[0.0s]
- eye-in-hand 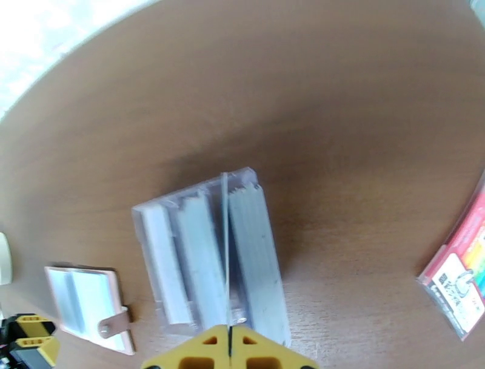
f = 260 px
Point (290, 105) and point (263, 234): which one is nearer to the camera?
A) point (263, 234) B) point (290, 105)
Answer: A)
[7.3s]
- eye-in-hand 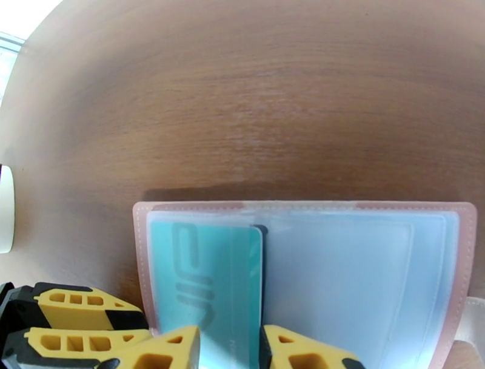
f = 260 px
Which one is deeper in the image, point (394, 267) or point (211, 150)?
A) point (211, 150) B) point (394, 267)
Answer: A)
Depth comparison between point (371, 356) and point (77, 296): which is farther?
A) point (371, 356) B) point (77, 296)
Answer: B)
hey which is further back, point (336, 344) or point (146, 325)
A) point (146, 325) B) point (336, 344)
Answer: A)
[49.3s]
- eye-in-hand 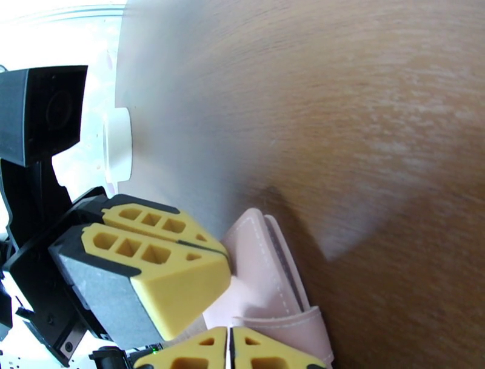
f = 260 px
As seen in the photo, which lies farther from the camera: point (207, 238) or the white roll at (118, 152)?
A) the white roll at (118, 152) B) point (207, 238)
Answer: A)
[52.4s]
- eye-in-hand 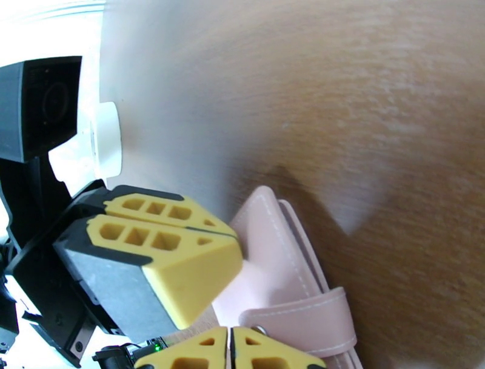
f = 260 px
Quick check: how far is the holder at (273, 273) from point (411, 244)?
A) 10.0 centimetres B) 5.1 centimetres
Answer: B)
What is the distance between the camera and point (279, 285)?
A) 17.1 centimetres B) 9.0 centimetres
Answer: B)
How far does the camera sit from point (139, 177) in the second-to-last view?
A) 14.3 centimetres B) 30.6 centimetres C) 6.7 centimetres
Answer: B)
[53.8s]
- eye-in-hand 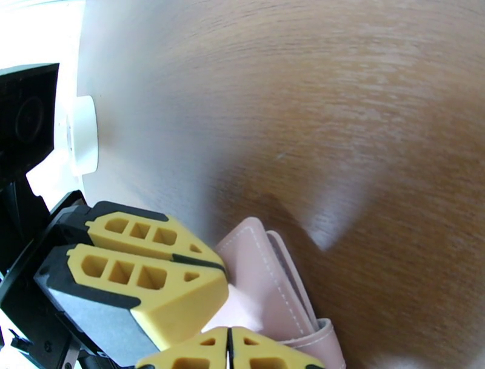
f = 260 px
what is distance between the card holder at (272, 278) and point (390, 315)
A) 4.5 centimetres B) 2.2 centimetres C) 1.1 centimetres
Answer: A)
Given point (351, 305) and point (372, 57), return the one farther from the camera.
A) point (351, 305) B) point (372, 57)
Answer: A)
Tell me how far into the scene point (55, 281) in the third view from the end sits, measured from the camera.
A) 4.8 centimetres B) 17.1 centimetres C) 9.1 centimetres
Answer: C)
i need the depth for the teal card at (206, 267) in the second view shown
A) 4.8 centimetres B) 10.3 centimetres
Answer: B)
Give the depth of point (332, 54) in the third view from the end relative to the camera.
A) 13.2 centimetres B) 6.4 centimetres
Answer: B)
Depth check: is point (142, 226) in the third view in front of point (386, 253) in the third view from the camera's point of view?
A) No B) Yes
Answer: A)
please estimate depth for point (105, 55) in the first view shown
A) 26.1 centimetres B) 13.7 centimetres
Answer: A)
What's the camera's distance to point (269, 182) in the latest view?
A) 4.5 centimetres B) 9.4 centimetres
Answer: B)
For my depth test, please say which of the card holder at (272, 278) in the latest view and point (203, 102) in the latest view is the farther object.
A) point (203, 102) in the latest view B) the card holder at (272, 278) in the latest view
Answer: A)
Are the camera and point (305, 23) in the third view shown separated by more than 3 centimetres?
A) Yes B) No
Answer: A)
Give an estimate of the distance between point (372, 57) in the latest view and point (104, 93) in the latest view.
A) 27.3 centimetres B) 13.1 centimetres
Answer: A)
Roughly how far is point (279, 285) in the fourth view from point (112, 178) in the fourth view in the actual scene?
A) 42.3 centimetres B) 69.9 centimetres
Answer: A)
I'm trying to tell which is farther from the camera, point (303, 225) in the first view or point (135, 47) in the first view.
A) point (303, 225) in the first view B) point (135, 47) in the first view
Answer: B)
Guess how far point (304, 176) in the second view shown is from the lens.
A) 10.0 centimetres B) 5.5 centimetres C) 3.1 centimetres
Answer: A)
